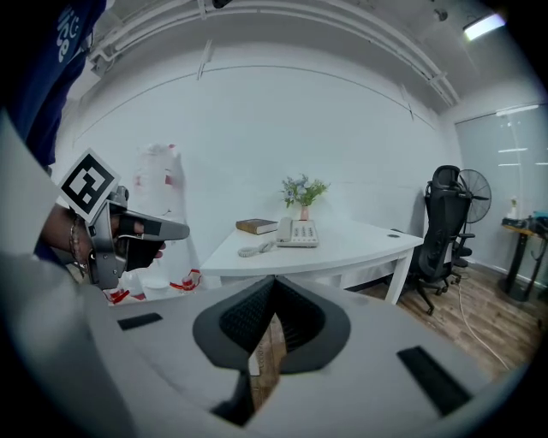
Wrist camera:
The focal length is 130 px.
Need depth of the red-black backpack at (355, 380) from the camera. I'd need a view that shows the red-black backpack, and this one doesn't.
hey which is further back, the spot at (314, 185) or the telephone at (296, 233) The spot at (314, 185).
